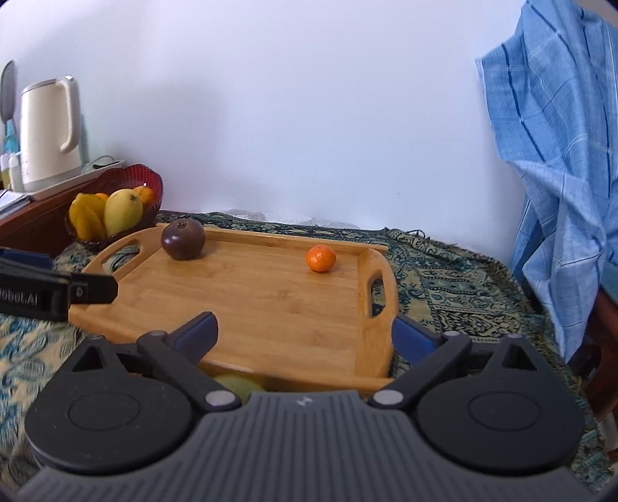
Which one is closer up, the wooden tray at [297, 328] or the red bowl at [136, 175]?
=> The wooden tray is in front.
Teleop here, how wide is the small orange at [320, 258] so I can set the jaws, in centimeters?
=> Close to 3.6 cm.
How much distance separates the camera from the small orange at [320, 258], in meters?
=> 0.354 m or so.
